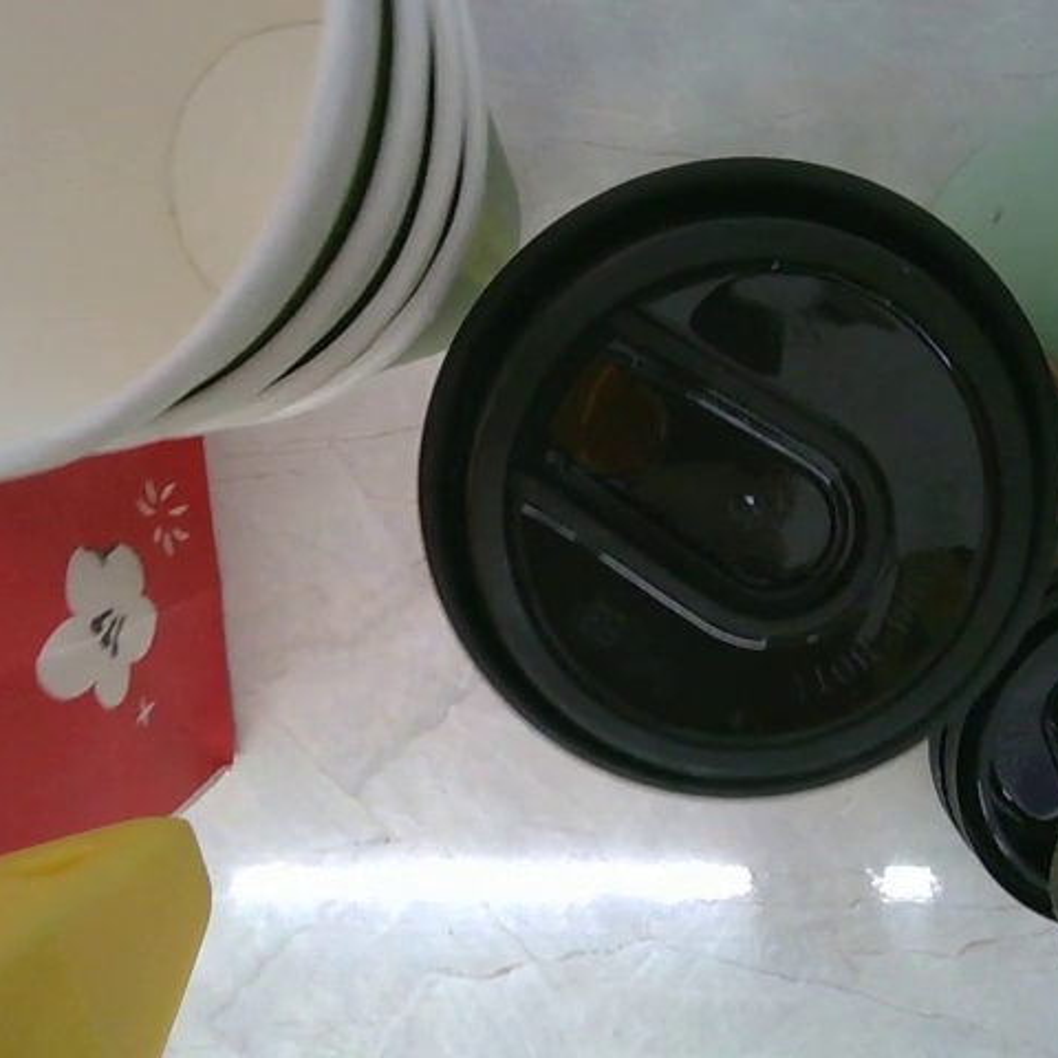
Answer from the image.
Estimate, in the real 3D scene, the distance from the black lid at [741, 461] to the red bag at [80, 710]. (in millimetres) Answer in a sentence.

Measured in 3D, the distance from the black lid at [741, 461] to the red bag at [80, 710] is 152 mm.

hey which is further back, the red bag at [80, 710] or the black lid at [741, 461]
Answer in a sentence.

Out of the red bag at [80, 710] and the black lid at [741, 461], the one further from the camera is the red bag.

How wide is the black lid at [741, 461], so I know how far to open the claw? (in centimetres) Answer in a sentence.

To fit around the black lid at [741, 461], the fingers should spread 8.3 cm.

